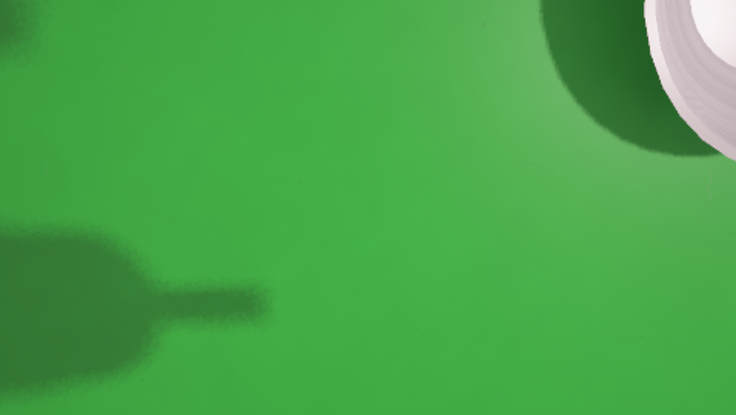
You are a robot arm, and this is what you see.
**Compute the depth of the spot at pixel [421, 9] in camera coordinates.**
20.3 centimeters

**Check whether the distance from the camera to the spot at pixel [520, 248] is below 11 centimeters. True or false?**
false

**Camera-to-spot at pixel [495, 159] range?**
21.9 centimeters

**How far is the spot at pixel [155, 151] located from the spot at pixel [182, 17]?**
4.9 centimeters

**Quick sanity check: the spot at pixel [155, 151] more than 40 centimeters out from the camera? True or false?**
false

**Measure the straight-line distance from the spot at pixel [268, 68] to the spot at pixel [520, 248].**
11.7 centimeters

**In three-dimensional space, how far apart are the spot at pixel [258, 226] and the spot at pixel [421, 9]?**
9.9 centimeters

